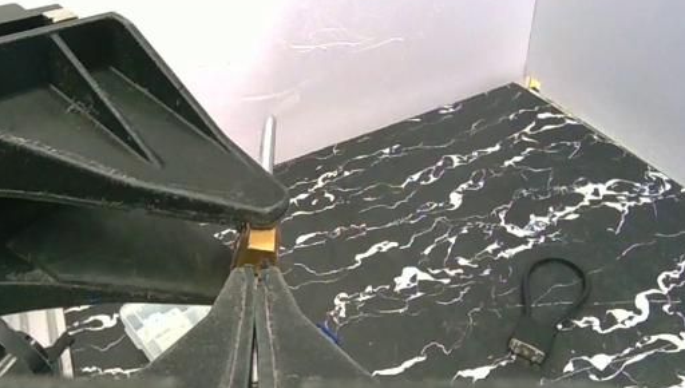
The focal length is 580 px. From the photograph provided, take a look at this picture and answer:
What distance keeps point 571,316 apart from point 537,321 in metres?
0.035

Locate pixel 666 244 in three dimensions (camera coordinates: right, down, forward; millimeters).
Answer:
(336, 53, 655)

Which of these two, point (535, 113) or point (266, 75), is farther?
point (535, 113)

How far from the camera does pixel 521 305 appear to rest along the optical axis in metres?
0.596

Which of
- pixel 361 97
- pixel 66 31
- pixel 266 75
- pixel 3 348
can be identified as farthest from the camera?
pixel 361 97

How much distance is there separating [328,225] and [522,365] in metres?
0.261

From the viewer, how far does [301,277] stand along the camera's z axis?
0.632 m

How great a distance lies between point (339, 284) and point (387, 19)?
37.0cm

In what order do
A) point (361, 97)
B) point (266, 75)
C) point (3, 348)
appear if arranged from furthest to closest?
point (361, 97)
point (266, 75)
point (3, 348)

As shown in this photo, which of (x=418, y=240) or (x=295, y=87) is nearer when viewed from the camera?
(x=418, y=240)

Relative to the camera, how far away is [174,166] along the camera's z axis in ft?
0.487

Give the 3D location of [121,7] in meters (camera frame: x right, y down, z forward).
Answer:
(-0.246, -0.208, 0.619)

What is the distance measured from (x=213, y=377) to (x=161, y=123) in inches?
3.96

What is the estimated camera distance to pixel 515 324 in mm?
580

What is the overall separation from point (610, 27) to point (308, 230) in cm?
45.7

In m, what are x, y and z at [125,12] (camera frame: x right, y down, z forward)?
(-0.243, -0.203, 0.624)

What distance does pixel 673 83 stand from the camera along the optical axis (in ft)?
2.378

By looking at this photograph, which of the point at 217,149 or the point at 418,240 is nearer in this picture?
the point at 217,149

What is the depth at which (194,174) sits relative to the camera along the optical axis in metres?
0.149

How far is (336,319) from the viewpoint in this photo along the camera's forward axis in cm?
58.9

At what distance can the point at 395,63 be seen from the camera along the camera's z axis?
832mm

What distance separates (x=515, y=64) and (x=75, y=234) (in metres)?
0.864

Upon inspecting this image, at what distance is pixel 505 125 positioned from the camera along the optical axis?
836mm
